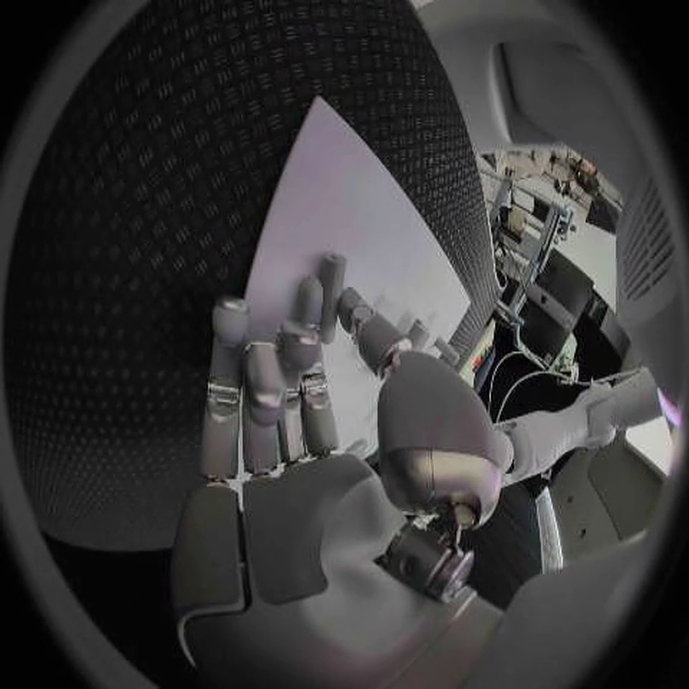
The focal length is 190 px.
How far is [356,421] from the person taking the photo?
28.3 cm

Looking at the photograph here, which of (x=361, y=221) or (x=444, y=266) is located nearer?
(x=361, y=221)

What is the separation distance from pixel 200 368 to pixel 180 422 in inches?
1.96

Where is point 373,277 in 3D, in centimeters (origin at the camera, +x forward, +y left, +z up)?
(14.9, -2.7, 4.2)

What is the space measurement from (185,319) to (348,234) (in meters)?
0.108

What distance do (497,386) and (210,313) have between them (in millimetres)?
2762

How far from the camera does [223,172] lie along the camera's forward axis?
0.219 feet

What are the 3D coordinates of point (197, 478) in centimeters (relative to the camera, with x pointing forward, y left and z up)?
(15.5, 15.6, -11.8)

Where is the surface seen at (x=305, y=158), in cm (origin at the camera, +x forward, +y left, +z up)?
(7.9, 1.8, 7.5)

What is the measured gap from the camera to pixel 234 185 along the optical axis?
7.3cm

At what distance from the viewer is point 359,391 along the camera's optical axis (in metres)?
0.234

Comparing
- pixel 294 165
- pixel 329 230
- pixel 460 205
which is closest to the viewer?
pixel 294 165

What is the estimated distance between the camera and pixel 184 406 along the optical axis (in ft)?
0.367

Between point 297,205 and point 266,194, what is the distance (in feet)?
0.057

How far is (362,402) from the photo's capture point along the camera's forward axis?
257 millimetres

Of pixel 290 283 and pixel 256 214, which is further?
pixel 290 283

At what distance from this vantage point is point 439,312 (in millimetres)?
255

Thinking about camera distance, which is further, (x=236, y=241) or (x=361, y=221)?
(x=361, y=221)

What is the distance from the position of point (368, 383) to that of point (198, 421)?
0.187 m

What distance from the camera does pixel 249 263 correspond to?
0.096 metres

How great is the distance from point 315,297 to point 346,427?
198 mm

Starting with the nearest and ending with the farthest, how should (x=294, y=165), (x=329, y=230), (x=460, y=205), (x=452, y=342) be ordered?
(x=294, y=165) < (x=329, y=230) < (x=460, y=205) < (x=452, y=342)

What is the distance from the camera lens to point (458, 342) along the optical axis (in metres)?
0.428
